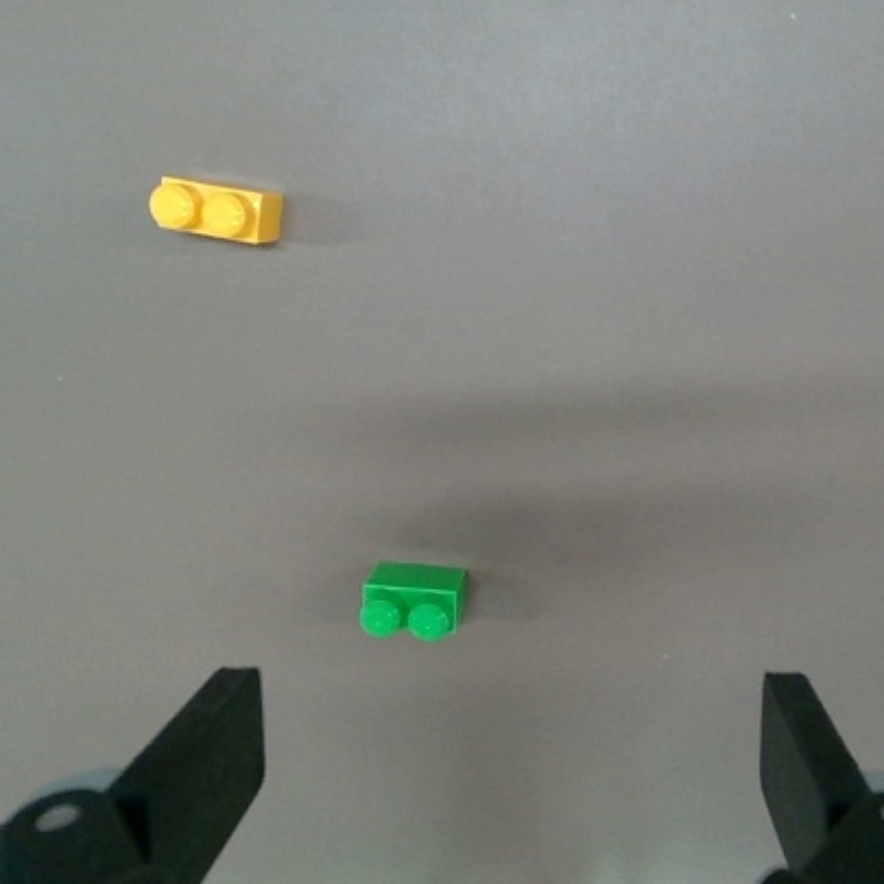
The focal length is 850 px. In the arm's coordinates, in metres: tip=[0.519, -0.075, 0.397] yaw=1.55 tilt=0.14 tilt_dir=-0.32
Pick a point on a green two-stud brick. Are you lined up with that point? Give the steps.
Green two-stud brick: pixel (420, 599)
Spot straight below the gripper: (578, 330)
Gap right in the picture: about -0.106 m
Gap up in the picture: about -0.168 m
Picture right, in the arm's axes = (cos(yaw), sin(yaw)) = (cos(1.55), sin(1.55)) = (0.021, 1.000)
Picture up, in the arm's axes = (-sin(yaw), cos(yaw)) = (-1.000, 0.021)
Move = gap right * picture right + gap up * picture up = -0.106 * (0.021, 1.000) + (-0.168) * (-1.000, 0.021) = (0.166, -0.110) m
New position = tip + move = (0.519, -0.075) + (0.166, -0.110) = (0.685, -0.185) m
Distance to move = sqrt(0.166^2 + (-0.110)^2) = 0.199 m
Lined up (within 0.02 m)? 0.199 >= 0.02, so no
